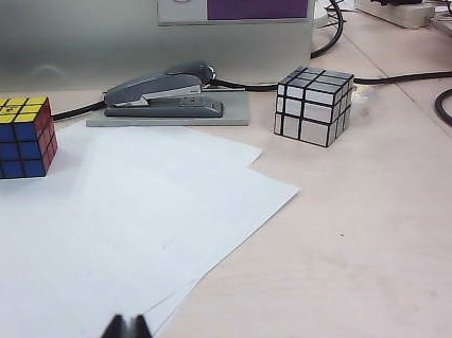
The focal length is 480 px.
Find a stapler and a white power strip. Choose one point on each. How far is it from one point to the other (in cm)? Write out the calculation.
Stapler: at (170, 93), depth ≈ 53.5 cm
White power strip: at (407, 16), depth ≈ 80.3 cm
Gap in the image plane ≈ 42.0 cm
Depth gap = 80.3 - 53.5 = 26.8 cm
Total distance = √(gap in the image plane² + depth gap²) = √(42.0² + 26.8²) = 49.8 cm
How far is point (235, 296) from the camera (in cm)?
30.8
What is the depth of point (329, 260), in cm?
33.2
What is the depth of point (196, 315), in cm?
29.5
